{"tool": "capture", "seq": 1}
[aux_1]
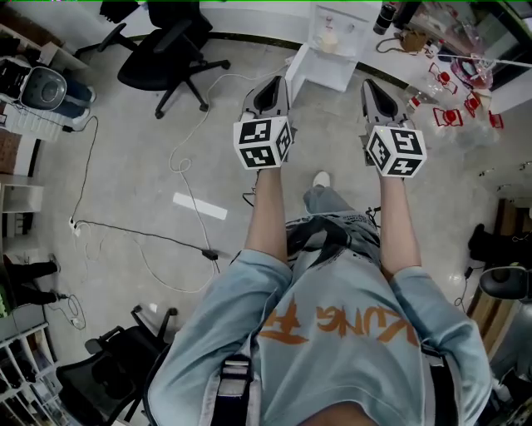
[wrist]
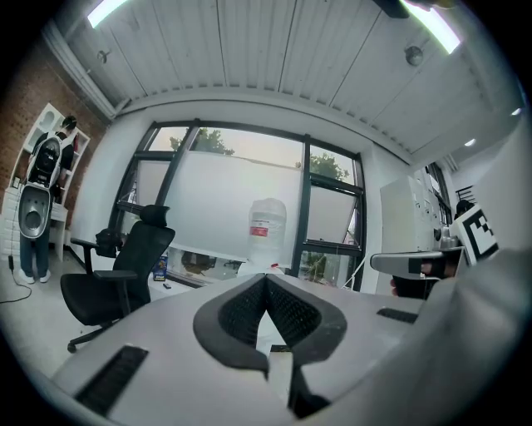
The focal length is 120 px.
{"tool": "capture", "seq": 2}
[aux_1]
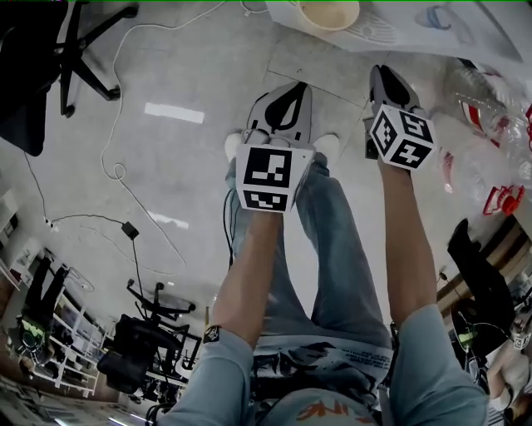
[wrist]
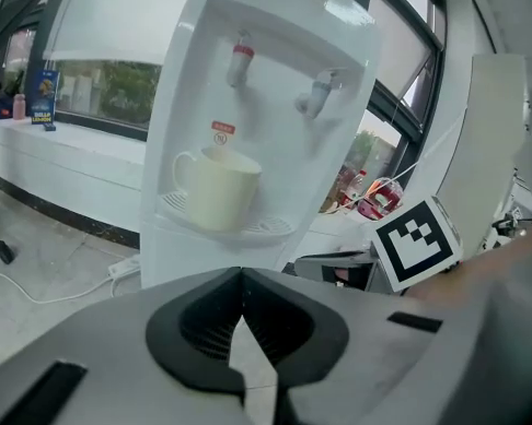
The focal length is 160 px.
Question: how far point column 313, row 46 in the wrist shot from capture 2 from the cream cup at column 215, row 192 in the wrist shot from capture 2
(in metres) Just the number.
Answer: 0.24

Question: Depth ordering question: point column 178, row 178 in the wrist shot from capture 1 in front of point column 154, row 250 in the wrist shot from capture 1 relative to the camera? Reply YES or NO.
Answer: NO.

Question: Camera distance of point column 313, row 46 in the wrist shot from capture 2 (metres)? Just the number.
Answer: 0.16

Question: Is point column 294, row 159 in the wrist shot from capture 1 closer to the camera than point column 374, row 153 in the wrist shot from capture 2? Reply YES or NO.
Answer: NO.

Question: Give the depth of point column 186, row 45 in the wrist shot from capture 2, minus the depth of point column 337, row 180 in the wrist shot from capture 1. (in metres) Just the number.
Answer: -1.42

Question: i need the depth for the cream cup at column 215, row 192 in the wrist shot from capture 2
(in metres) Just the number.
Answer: 0.18

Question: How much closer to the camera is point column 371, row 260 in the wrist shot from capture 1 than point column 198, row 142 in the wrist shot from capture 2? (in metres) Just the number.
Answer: 0.06

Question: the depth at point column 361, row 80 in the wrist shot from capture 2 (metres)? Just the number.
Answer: 0.20

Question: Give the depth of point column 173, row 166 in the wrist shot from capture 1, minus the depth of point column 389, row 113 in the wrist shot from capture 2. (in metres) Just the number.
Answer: 0.55

